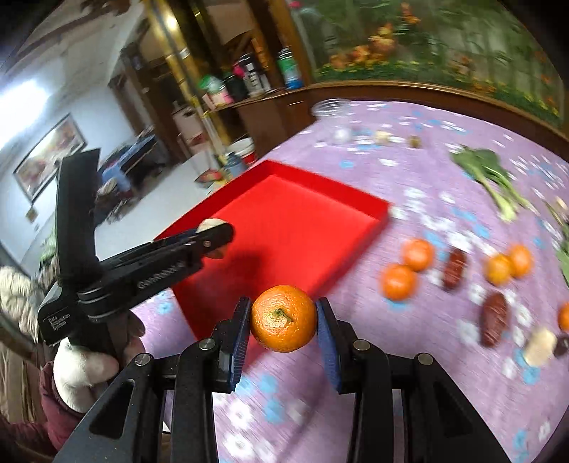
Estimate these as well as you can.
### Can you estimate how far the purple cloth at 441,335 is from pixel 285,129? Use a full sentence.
Between pixel 285,129 and the purple cloth at 441,335, the distance is 158.1 cm.

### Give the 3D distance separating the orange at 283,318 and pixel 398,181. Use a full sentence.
Measured point to point, the orange at 283,318 and pixel 398,181 are 28.2 cm apart.

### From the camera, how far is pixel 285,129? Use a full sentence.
The scene depth at pixel 285,129 is 142.2 cm.

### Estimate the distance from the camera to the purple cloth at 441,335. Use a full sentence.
The purple cloth at 441,335 lies at roughly 13.9 cm from the camera.

